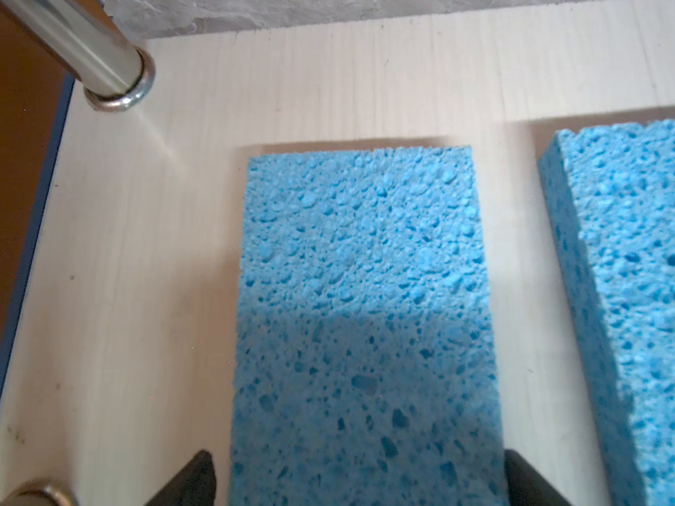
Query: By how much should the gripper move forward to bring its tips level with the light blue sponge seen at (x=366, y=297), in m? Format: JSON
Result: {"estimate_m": 0.026}
